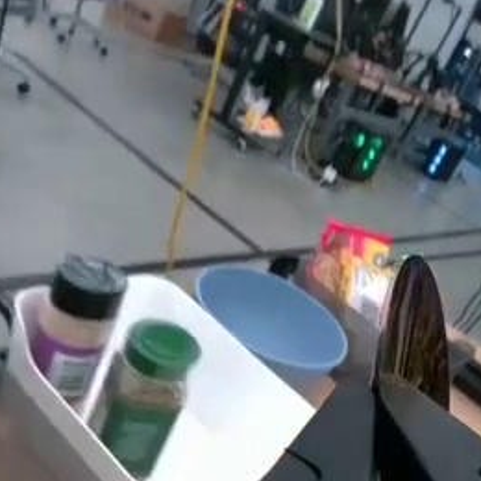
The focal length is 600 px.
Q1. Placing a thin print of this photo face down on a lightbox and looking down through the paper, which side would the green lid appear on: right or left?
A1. right

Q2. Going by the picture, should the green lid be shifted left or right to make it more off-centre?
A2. left

